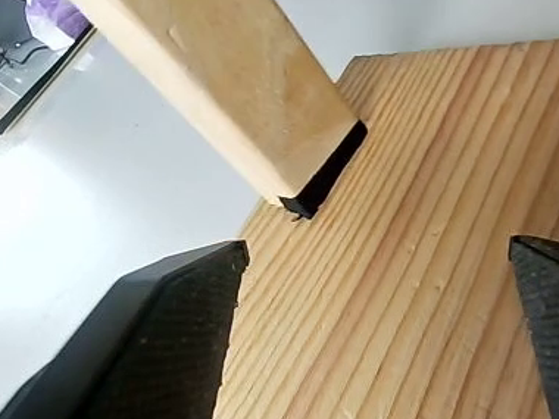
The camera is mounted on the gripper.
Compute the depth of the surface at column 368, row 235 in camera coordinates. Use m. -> 0.144
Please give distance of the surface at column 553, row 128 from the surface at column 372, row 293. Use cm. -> 7.3
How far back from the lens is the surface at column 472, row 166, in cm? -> 13.2
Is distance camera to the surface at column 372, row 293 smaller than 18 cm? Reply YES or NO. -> YES
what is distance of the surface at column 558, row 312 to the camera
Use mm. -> 66
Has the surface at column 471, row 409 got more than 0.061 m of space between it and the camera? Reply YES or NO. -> YES
